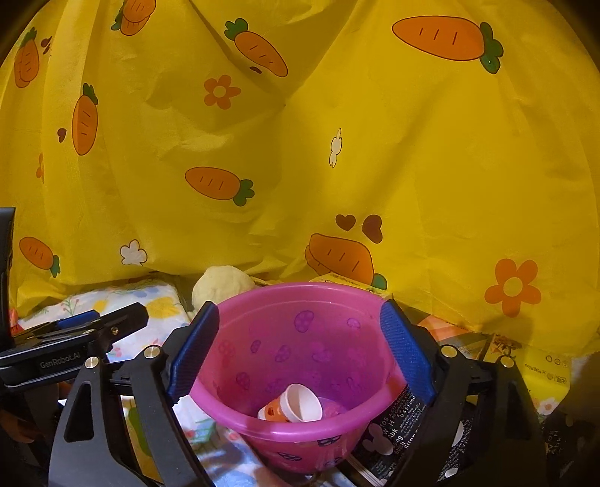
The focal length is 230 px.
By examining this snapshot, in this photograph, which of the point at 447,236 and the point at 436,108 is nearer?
the point at 436,108

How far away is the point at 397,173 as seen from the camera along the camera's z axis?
1.006 feet

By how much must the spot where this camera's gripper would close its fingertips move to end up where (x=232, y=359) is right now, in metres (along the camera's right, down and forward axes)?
(-0.089, 0.115, 0.144)

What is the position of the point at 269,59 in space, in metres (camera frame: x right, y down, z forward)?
(-0.058, -0.377, 0.357)

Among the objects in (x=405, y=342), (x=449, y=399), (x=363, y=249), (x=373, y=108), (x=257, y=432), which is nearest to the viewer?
(x=449, y=399)

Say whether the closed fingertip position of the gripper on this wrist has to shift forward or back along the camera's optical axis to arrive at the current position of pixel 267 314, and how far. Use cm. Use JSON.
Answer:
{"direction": "forward", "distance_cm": 19.5}

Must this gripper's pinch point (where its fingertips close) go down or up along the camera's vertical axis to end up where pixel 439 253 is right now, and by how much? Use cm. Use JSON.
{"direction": "up", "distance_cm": 2.5}

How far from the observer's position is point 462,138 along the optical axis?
207 mm

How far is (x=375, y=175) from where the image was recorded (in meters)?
0.33

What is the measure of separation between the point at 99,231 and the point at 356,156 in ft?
1.68

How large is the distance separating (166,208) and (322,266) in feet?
1.24

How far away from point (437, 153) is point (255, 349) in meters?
0.37

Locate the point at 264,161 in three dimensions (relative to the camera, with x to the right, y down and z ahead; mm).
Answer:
(-79, -199, 523)

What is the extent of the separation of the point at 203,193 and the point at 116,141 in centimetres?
25.6

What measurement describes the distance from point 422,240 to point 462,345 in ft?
0.54

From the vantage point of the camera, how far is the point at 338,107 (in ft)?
1.16

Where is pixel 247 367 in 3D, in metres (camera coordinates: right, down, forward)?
(-0.073, 0.176, 0.296)

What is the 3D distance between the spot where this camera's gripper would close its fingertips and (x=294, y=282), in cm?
20.9

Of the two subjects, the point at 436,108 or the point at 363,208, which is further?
the point at 363,208

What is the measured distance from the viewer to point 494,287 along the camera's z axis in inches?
8.34

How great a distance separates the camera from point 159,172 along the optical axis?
456 millimetres

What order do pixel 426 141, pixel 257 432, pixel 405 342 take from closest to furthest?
pixel 405 342 < pixel 257 432 < pixel 426 141

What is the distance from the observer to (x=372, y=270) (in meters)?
0.41

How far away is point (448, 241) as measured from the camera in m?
0.27

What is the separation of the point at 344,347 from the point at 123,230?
18.60 inches

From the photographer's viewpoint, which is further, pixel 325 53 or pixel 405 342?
pixel 325 53

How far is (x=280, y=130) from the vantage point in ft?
1.64
